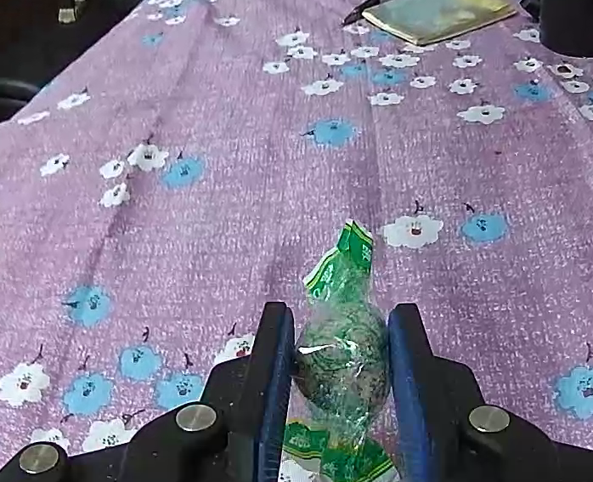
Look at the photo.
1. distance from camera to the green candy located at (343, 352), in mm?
115 millimeters
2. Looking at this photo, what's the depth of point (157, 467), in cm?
7.2 centimeters
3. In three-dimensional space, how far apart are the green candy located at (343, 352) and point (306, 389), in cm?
1.4 centimeters
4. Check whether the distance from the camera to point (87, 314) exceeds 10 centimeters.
Yep
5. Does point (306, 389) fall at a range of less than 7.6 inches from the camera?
Yep
